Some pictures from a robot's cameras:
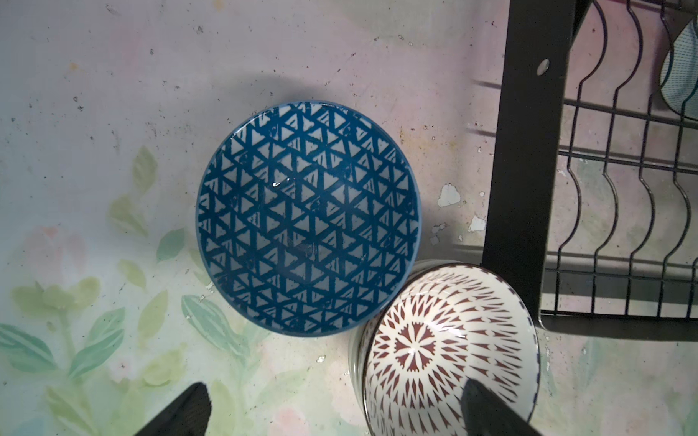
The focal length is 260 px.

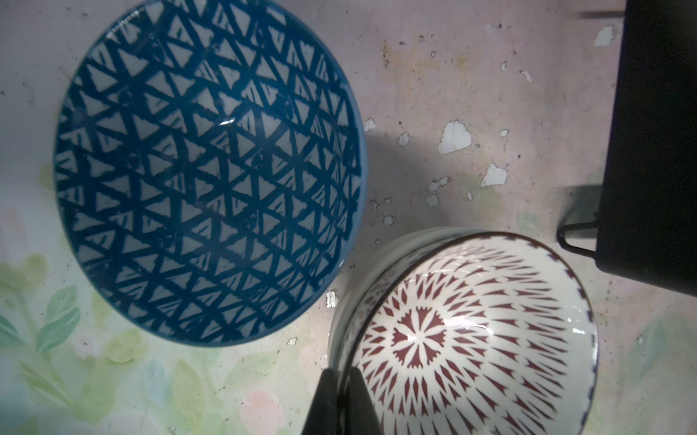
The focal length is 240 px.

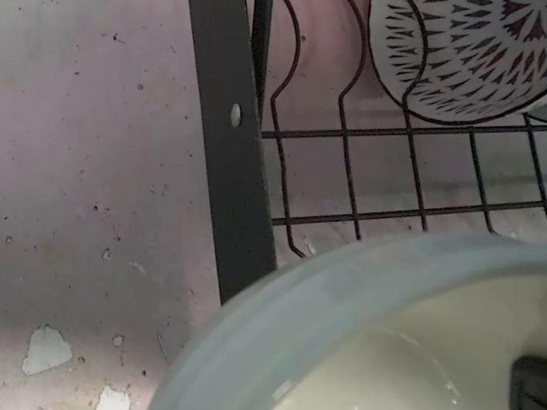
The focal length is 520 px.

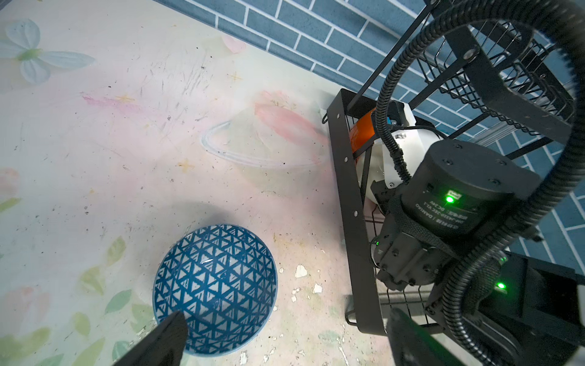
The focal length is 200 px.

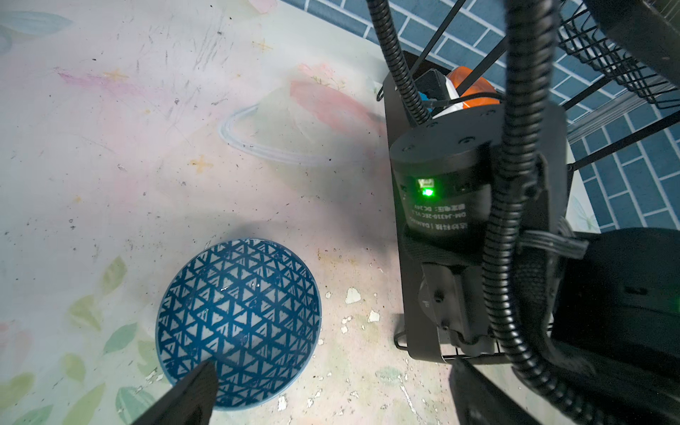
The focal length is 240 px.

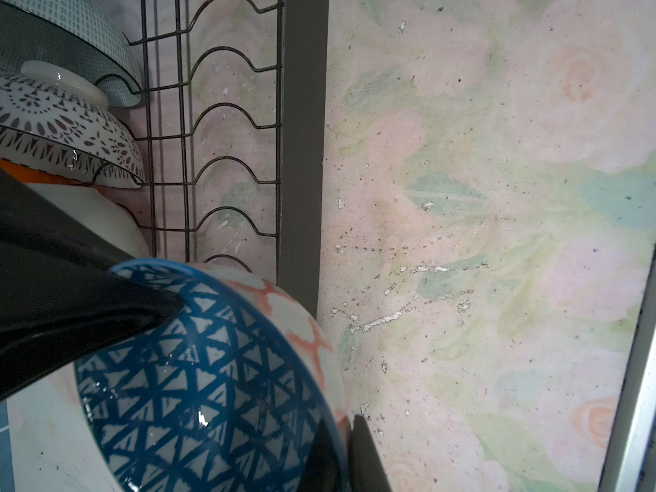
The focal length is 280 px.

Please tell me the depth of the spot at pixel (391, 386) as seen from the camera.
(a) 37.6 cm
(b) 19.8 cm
(b)
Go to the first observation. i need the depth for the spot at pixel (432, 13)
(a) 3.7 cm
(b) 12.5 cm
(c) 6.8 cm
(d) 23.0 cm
(d)
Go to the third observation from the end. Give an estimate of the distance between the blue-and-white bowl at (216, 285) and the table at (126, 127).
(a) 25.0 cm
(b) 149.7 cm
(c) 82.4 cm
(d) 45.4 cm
(a)
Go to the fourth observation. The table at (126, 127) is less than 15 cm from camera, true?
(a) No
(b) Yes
(a)
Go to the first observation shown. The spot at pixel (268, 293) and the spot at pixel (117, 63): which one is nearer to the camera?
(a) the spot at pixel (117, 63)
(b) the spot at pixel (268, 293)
(b)
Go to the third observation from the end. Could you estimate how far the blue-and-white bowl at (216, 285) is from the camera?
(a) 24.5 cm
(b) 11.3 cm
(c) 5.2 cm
(a)
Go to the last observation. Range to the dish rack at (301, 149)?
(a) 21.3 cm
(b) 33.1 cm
(a)
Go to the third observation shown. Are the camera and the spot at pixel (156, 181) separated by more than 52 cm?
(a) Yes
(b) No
(b)
